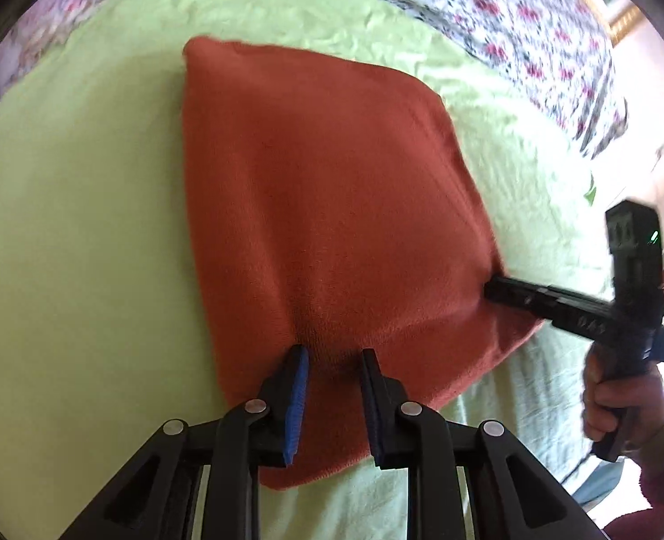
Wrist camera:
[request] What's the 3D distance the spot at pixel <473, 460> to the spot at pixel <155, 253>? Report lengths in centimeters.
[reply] 15.5 centimeters
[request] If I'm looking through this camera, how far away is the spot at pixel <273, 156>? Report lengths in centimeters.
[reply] 13.5 centimeters
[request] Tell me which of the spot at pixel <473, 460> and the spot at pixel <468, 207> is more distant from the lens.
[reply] The spot at pixel <468, 207>
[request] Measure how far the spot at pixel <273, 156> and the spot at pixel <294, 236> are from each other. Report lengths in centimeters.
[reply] 4.7 centimeters
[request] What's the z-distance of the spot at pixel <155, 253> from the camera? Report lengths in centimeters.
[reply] 11.6 centimeters
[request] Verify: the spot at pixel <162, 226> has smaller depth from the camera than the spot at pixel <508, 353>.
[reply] Yes
